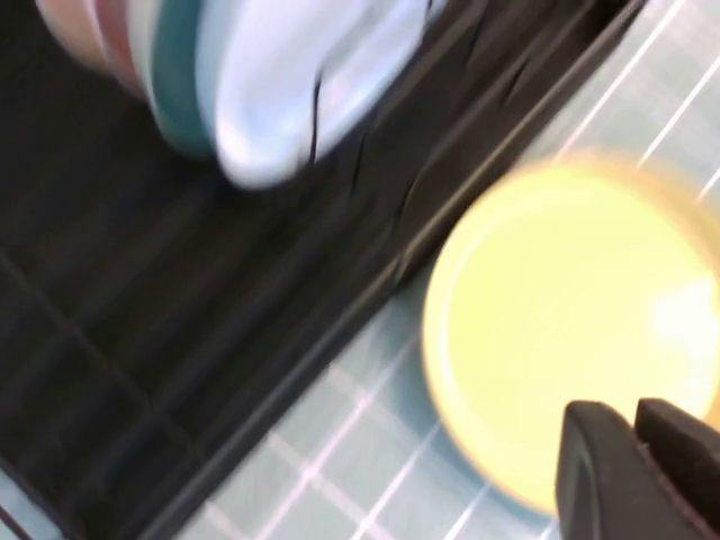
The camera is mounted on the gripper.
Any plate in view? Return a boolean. True
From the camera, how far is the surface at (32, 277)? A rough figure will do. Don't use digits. Thirty-eight centimetres
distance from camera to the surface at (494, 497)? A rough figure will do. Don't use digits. Thirty-eight centimetres
